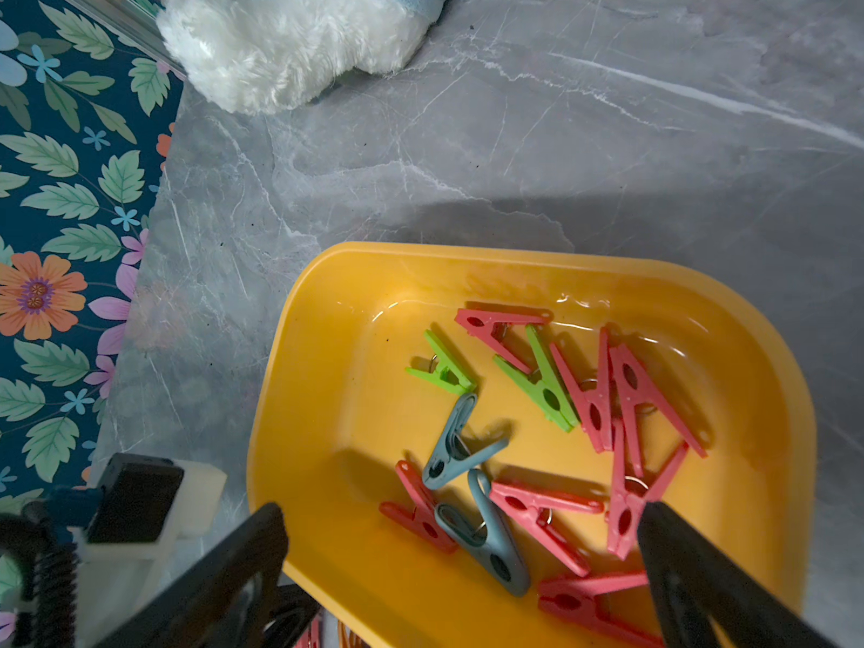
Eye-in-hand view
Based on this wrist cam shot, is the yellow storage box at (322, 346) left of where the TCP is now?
yes

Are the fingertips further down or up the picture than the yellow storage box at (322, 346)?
Down.

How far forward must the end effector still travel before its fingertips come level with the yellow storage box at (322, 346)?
144 millimetres forward.

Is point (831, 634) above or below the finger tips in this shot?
Below.

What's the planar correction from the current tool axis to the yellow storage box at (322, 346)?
88 millimetres left, then 37 millimetres down.

